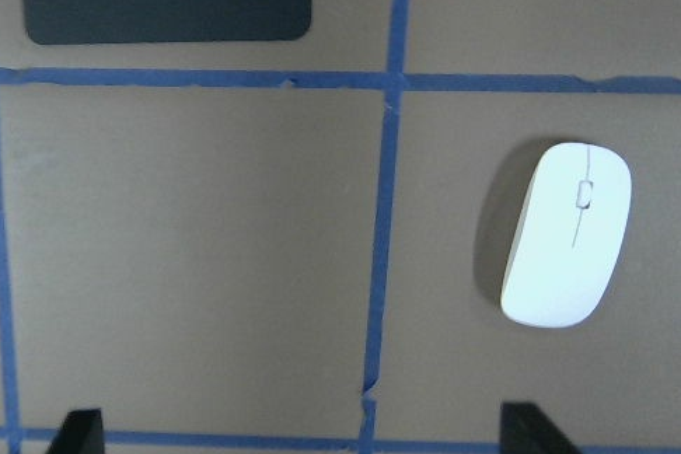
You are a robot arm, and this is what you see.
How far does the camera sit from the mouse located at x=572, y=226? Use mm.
370
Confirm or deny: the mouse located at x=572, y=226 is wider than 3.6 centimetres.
Yep
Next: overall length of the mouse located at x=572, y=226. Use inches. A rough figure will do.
4
